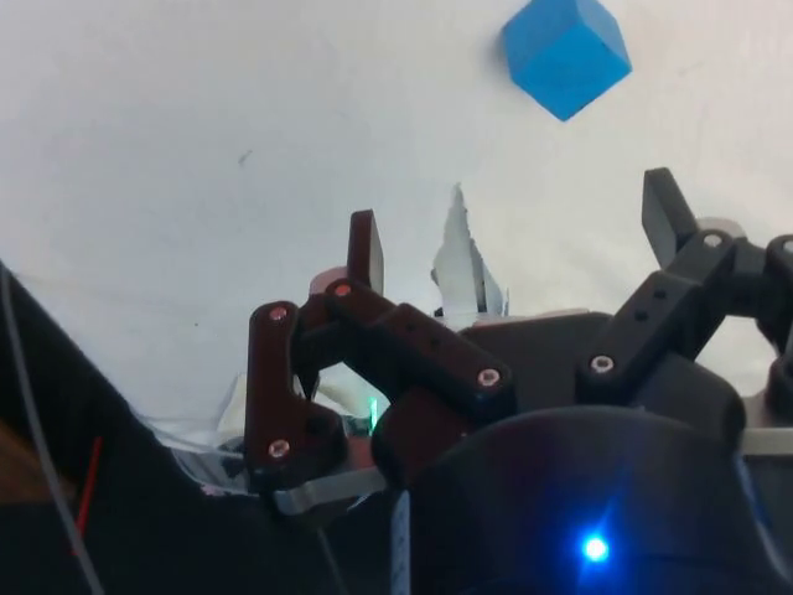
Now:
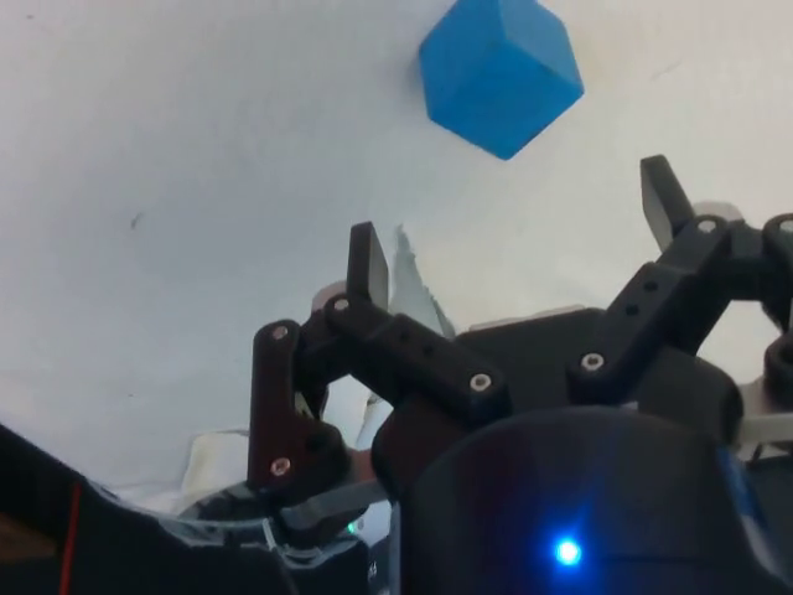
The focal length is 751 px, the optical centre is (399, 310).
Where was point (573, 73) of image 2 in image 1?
[624, 54]
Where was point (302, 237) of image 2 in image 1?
[376, 185]
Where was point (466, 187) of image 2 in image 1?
[518, 153]
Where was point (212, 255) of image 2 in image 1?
[298, 195]
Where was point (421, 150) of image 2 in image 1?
[488, 116]
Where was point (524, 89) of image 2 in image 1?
[588, 61]
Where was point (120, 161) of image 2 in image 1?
[246, 102]
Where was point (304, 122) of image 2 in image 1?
[399, 82]
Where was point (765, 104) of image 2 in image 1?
[765, 104]
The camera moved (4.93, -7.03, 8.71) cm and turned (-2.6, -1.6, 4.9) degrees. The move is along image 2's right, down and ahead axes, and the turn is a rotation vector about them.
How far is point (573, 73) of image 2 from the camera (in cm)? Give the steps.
Same point in image 1: (624, 54)
Lens distortion: small
Corrected for the turn = (624, 54) rotated by (2.6, 1.6, -4.9) degrees = (626, -7)
Parallax in y = -7 − 73 = -80 px
Pixels from centre = -7 − 310 = -317 px
Depth = (focal length × move down − pixels from centre × move ahead) ÷ parallax = (751 × (-7.03) − (-317) × 8.71) ÷ (-80) = (-5279.53 − (-2761.07)) ÷ (-80) = -2518.46 ÷ (-80) = 31.5 cm
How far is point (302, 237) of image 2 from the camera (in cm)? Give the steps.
Same point in image 1: (376, 185)
Lens distortion: small
Corrected for the turn = (376, 185) rotated by (2.6, 1.6, -4.9) degrees = (385, 151)
Parallax in y = 151 − 237 = -86 px
Pixels from centre = 151 − 310 = -159 px
Depth = (focal length × move down − pixels from centre × move ahead) ÷ parallax = (751 × (-7.03) − (-159) × 8.71) ÷ (-86) = (-5279.53 − (-1384.89)) ÷ (-86) = -3894.64 ÷ (-86) = 45.3 cm
